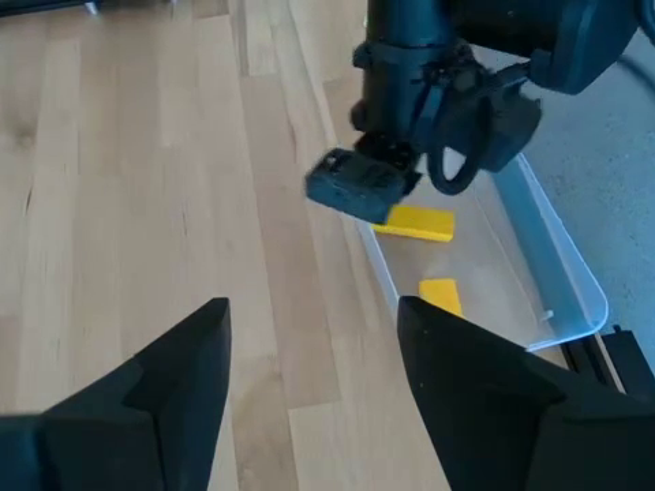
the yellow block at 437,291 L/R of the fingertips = Right
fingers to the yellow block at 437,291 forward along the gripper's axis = 25.3 centimetres
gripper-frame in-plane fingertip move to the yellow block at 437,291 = Right 12.9 centimetres, down 11.7 centimetres
